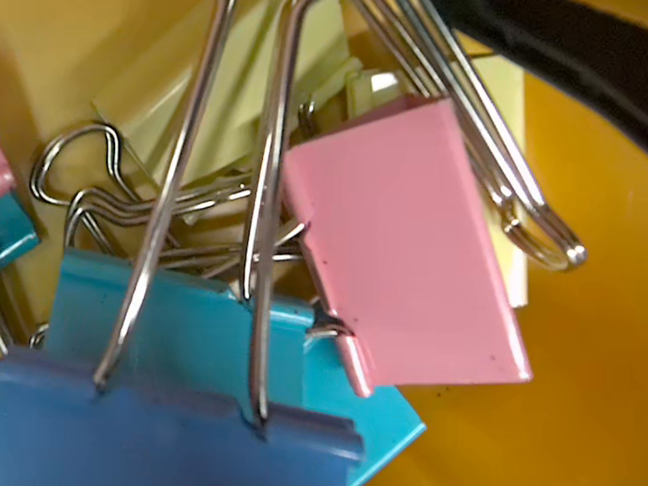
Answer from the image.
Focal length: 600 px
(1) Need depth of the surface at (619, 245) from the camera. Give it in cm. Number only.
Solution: 14.8
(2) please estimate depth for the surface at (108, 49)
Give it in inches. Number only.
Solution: 4.7
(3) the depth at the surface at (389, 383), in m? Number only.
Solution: 0.131
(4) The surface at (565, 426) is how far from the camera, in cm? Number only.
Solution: 14.7
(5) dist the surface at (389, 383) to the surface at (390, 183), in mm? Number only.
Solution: 39
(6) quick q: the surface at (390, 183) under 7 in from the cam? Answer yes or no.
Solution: yes
